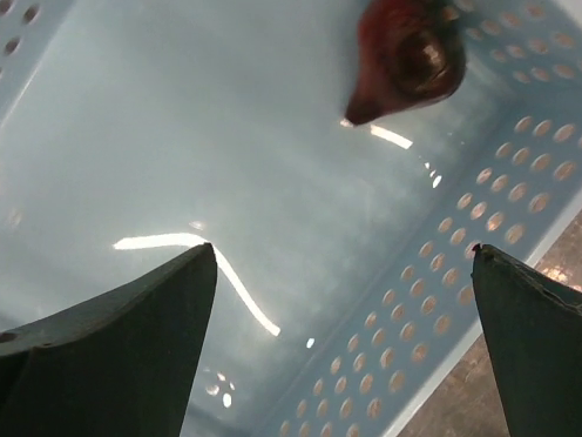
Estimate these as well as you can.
After a horizontal flip (left swapped with right), which half of the image would the part of the blue basket at (164, 59) be in, right or left?

Right

After turning this image 90 degrees to the right, is the red fruit at (412, 56) in the top or bottom half?

Bottom

Facing the same way as the lens, would the red fruit at (412, 56) be off to your right or left?

Right

